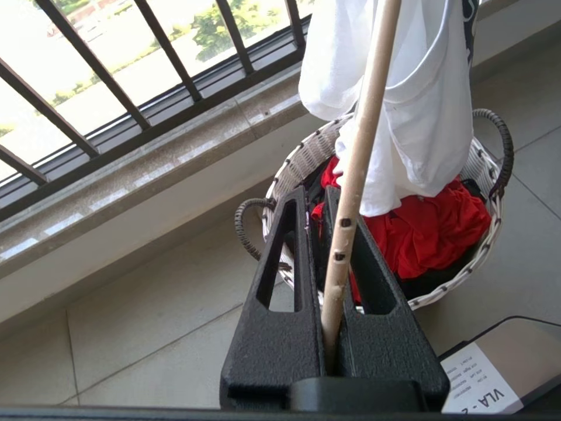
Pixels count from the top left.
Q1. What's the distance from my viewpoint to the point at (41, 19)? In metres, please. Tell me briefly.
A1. Around 0.649 metres.

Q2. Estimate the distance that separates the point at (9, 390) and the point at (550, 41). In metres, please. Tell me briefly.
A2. About 1.771 metres apart.

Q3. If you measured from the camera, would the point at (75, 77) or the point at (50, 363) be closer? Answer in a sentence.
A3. The nearer one is the point at (75, 77).

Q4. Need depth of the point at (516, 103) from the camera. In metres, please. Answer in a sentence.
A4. Its depth is about 1.038 metres.

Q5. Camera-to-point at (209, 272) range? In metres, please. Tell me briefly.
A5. Somewhere near 1.016 metres.

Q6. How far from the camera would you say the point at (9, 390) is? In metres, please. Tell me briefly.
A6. Maybe 0.982 metres.

